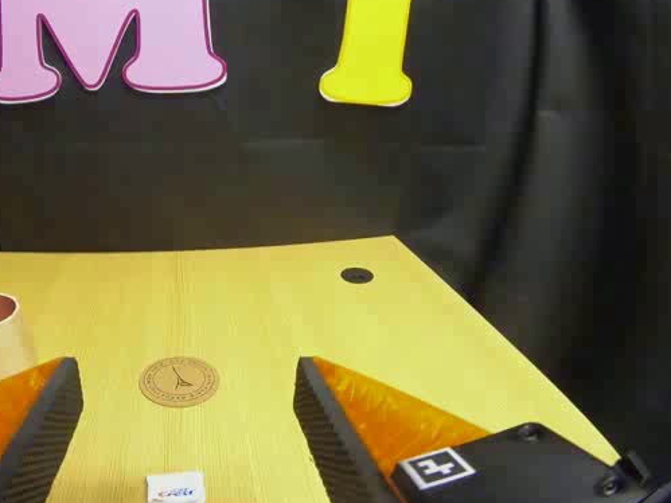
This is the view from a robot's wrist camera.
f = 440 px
> How far away from the viewer does the coaster at column 180, row 381 sit? Measure in meters.
0.434 m
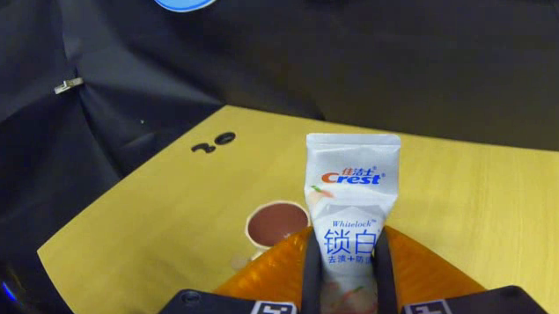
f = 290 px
> How far away from the viewer does the white toothpaste tube at column 351, row 204 sit? Measure in meters.
0.127 m
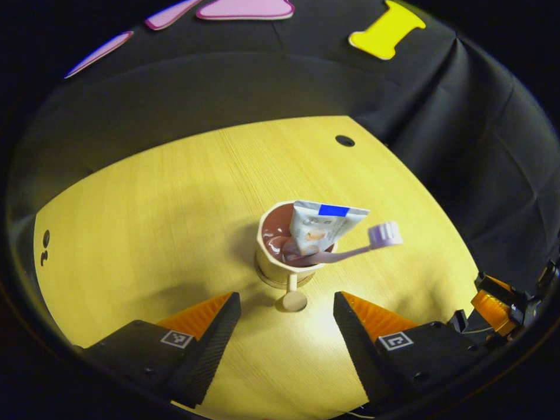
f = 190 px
> How far away from the viewer does the spot at column 283, row 87 sit? Measure in meters.
0.304 m
